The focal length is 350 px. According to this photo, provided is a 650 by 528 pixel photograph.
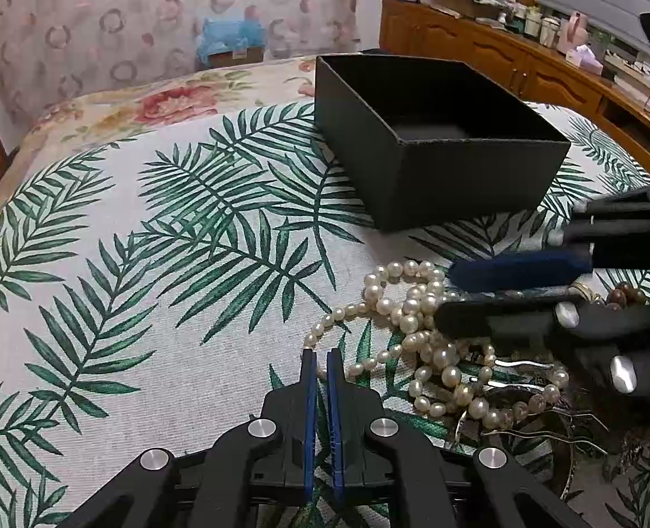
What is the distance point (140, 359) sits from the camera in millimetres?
127

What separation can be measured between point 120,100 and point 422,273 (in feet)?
4.07

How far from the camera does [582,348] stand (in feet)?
0.24

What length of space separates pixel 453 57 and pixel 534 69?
0.50 metres

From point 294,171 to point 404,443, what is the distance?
0.18 metres

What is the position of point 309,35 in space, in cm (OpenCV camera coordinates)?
(-8.9, -136.9, 175.3)

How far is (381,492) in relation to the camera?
64 millimetres

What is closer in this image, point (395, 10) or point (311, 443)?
point (311, 443)

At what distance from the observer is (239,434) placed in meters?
0.07

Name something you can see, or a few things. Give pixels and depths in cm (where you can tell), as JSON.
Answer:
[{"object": "wooden dresser", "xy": [519, 53], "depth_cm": 111.4}, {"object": "tangled pearl necklace", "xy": [413, 335]}]

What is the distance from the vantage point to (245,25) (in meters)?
1.56

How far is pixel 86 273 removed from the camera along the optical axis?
15.3cm

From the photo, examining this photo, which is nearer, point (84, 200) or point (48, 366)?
point (48, 366)

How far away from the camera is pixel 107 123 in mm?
850

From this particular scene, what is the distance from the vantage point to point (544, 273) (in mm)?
109

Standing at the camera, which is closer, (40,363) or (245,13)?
(40,363)

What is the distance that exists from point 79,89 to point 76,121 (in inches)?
36.89

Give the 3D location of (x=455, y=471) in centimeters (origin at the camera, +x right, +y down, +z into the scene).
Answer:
(3.1, 4.8, 6.6)
